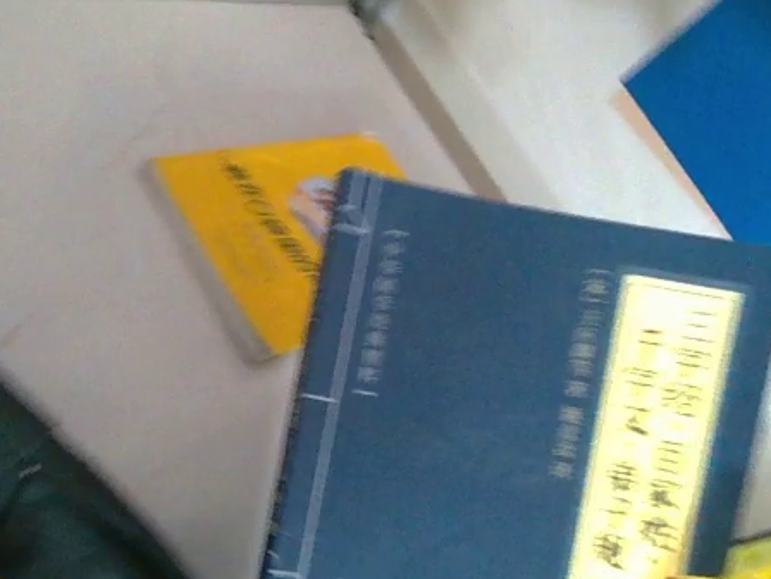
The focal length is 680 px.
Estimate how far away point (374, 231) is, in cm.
18.9
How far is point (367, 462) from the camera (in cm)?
18.8
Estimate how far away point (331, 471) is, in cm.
18.8
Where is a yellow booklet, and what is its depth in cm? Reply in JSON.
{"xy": [253, 204], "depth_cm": 43.2}
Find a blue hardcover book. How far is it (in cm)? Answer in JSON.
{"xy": [532, 385], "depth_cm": 18.9}
